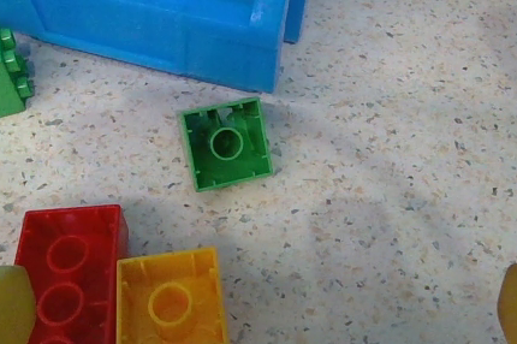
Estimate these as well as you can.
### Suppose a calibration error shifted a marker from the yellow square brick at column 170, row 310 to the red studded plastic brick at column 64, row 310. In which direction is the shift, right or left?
left

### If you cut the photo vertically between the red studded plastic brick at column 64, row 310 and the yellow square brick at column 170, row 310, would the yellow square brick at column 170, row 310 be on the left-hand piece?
no

